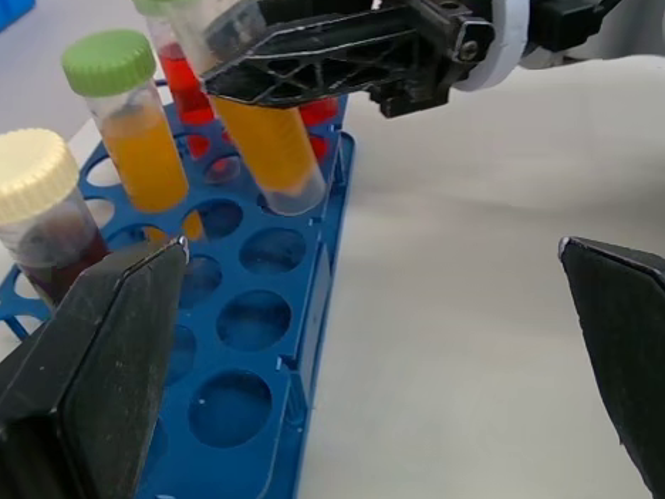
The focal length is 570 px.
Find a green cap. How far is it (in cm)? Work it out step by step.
Pixel: (107, 64)
Edge pixels: (67, 77), (150, 49)
Size in the image = √((150 - 67)² + (77 - 49)²) = 88 px
Real size ≈ 3.2 cm
Depth = focal length · real size / size in the image = 570 · 3.2 / 88 = 20.7 cm
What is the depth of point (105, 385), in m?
0.068
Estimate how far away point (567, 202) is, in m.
0.296
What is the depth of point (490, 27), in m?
0.181
